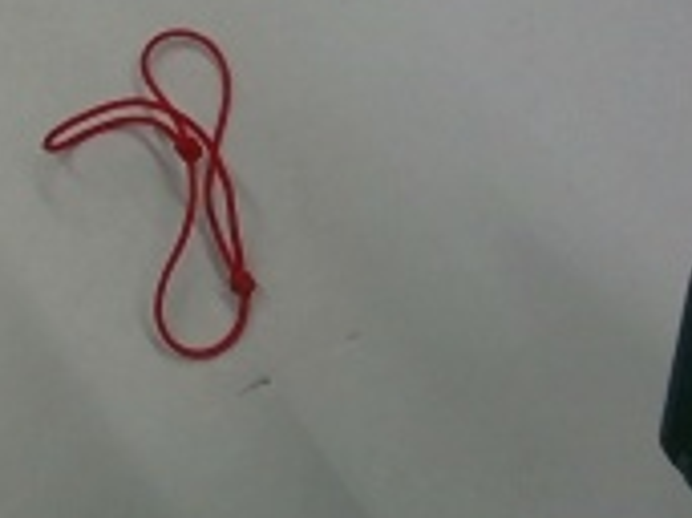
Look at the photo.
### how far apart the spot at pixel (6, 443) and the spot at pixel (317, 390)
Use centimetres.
~5.3 cm

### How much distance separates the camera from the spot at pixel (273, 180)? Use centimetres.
The depth is 16.7 cm.

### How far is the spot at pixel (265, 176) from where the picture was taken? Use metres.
Its depth is about 0.167 m.

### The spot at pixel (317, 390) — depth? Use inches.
About 6.0 in from the camera.

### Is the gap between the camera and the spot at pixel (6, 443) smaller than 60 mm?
No.

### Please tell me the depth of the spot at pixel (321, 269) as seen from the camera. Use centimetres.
It's 16.1 cm away.

